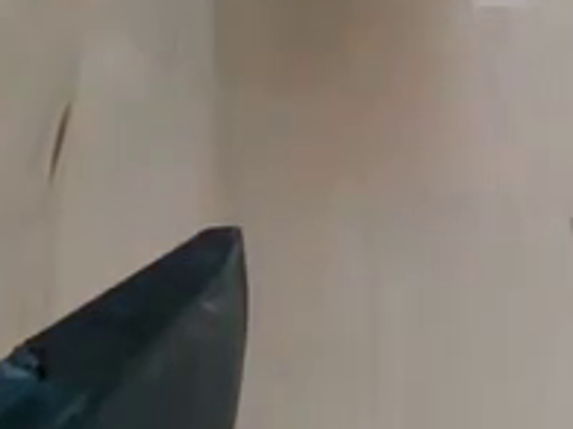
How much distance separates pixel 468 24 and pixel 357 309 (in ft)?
0.37

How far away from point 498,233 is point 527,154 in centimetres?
3.0

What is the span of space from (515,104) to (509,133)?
0.01 m

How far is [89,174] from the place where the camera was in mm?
319

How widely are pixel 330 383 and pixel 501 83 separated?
0.379 ft

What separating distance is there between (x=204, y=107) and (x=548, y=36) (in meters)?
0.12

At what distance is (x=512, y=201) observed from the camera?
294 mm

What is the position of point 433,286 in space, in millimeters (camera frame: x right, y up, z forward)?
(44, -21, 285)

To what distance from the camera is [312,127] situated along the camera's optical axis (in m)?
0.32

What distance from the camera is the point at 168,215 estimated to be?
0.31 m

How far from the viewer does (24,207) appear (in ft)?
1.04

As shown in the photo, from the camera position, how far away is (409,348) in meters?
0.28

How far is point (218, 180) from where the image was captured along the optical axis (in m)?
0.31

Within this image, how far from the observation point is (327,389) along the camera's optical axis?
27.6 centimetres

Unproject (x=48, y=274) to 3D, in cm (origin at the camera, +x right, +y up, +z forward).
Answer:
(-7.2, -1.7, 30.5)

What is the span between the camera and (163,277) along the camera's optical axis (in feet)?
0.30

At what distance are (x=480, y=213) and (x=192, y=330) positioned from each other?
0.22 m

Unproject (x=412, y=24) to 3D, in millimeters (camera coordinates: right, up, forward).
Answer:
(45, 67, 331)
